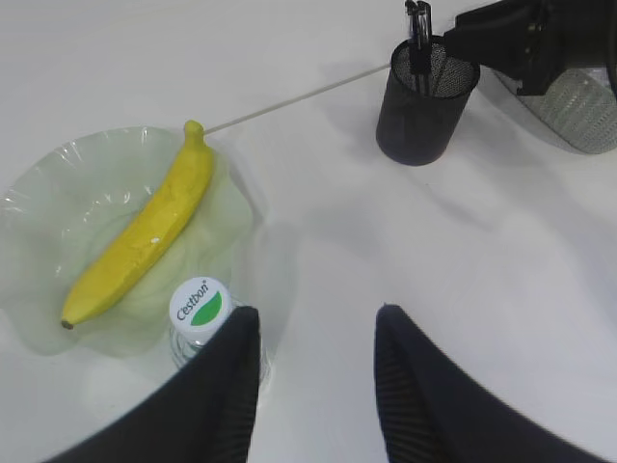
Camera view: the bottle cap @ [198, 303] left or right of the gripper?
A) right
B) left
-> B)
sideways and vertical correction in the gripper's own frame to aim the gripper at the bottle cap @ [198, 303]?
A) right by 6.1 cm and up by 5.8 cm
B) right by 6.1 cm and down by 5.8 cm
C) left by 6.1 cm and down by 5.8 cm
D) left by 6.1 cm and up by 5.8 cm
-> C)
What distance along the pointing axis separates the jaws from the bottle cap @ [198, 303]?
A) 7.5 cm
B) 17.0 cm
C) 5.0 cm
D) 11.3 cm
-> D)
